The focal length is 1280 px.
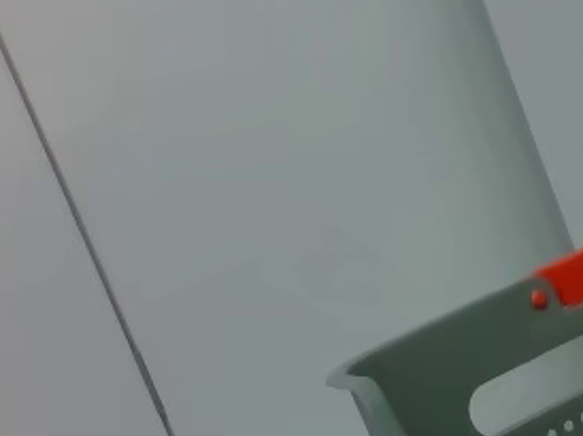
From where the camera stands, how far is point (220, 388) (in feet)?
2.912

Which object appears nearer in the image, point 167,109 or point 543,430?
point 543,430

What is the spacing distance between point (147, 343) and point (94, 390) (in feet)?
0.150

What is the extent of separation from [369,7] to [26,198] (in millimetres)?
279

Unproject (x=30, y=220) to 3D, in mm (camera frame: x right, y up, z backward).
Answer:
(-165, -2, -855)

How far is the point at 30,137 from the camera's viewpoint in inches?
33.81

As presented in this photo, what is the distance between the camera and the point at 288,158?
3.002ft

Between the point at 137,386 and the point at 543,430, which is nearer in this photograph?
the point at 543,430

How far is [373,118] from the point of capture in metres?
0.938

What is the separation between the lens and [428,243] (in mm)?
946

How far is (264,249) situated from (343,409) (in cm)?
12.7

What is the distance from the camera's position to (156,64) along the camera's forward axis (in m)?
0.889

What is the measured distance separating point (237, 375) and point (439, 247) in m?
0.179

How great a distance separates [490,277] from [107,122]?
0.301 metres

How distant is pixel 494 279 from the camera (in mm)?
960

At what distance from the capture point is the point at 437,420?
1.925 feet

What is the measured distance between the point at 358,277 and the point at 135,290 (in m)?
0.160

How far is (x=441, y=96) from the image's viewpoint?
0.957 meters

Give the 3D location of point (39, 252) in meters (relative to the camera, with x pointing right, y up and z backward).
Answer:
(-0.160, -0.023, -0.855)

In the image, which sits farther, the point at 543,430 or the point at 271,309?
the point at 271,309

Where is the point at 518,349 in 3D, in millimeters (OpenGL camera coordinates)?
(108, -63, -609)
